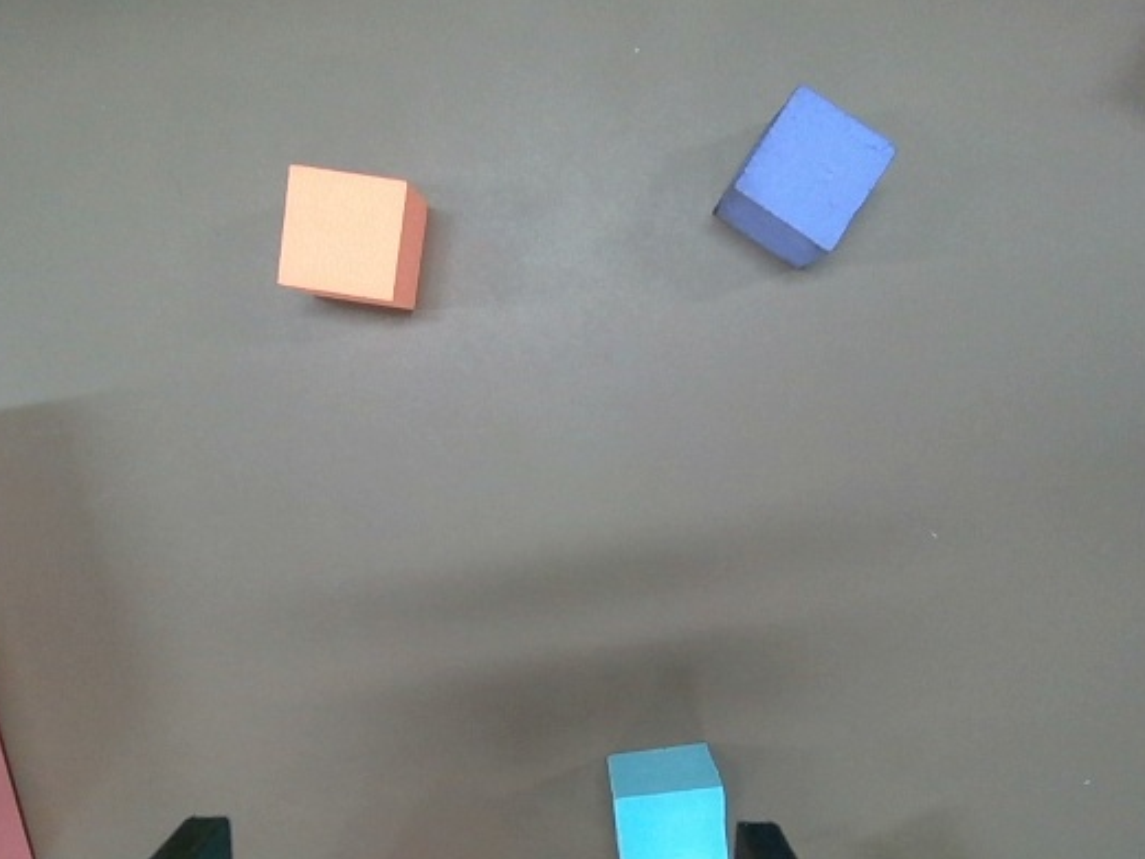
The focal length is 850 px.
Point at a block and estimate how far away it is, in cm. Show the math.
Location: (814, 168)
Edge pixels: (757, 147), (855, 213)
Apparent size = sqrt((855 - 757)^2 + (213 - 147)^2) = 118 px
True size ≈ 5.9 cm
Depth = focal length * true size / apparent size = 850 * 5.9 / 118 = 42.5 cm
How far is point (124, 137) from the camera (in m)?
0.483
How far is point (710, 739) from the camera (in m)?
0.527
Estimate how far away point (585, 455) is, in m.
0.503
